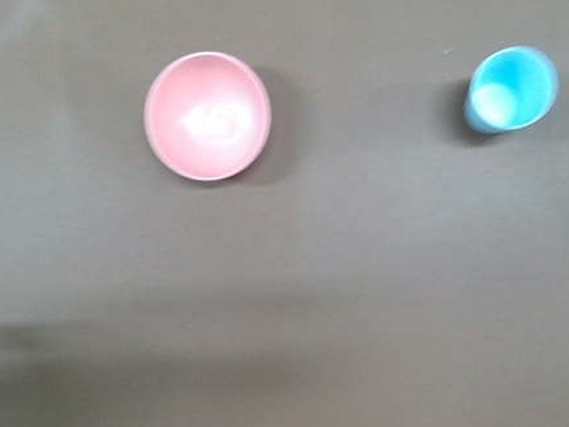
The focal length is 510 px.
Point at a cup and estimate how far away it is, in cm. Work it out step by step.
Pixel: (514, 83)
Opposite edges: (501, 50), (517, 128)
Size in pixels = sqrt((517 - 501)**2 + (128 - 50)**2) = 80 px
Actual size ~ 8.1 cm
Depth = focal length * actual size / size in pixels = 510 * 8.1 / 80 = 51.6 cm
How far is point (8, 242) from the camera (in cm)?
63.0
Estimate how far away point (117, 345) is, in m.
0.631
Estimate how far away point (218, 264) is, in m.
0.609
